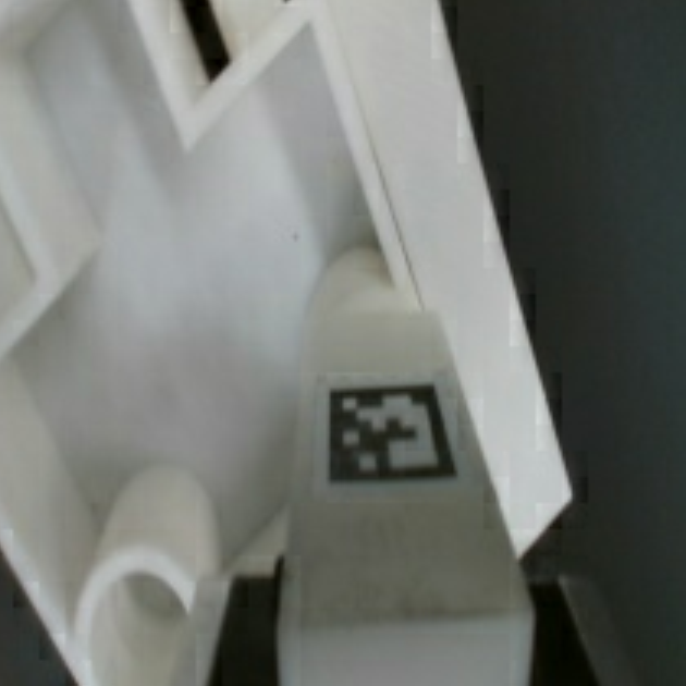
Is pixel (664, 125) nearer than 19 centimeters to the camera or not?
Yes.
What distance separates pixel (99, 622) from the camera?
That's 13.7 centimeters.
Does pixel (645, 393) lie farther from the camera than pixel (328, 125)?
Yes.
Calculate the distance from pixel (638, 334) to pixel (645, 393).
The distance is about 1.2 centimeters.
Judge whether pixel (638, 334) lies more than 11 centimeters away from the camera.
Yes.
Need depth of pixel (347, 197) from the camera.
Depth: 14.3 centimeters.
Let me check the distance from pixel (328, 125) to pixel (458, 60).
I'd say 3.7 centimeters.
